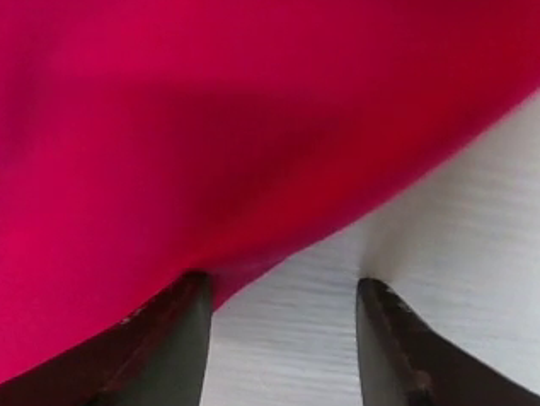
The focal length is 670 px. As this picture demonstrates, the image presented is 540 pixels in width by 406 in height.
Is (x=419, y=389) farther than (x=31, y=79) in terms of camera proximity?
No

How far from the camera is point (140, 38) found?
117 mm

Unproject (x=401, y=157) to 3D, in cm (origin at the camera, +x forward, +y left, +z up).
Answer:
(11.9, -2.4, 0.8)

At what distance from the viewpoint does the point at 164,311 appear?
12.0 centimetres

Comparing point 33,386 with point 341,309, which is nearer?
point 33,386

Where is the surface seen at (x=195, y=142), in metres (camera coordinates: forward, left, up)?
(0.128, 0.014, 0.011)

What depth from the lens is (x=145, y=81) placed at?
122 millimetres

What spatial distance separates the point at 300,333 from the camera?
161mm

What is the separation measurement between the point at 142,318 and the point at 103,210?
3.5cm

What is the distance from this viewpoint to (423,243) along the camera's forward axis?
132mm

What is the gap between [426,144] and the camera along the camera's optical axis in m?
0.12

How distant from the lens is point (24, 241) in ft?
0.51

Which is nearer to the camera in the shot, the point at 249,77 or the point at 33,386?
the point at 33,386

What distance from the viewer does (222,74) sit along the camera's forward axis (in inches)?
4.62

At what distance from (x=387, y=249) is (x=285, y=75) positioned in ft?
0.14

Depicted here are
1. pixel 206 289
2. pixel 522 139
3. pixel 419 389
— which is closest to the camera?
pixel 419 389

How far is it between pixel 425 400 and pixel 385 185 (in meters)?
0.05

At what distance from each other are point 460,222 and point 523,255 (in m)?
0.01

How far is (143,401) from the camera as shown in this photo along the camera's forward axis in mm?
89

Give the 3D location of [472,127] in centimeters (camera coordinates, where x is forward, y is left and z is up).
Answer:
(11.2, -3.5, 1.3)

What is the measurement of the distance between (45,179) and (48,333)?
0.05 metres

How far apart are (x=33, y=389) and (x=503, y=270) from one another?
0.09 m

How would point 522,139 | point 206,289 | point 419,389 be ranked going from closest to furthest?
point 419,389 → point 522,139 → point 206,289
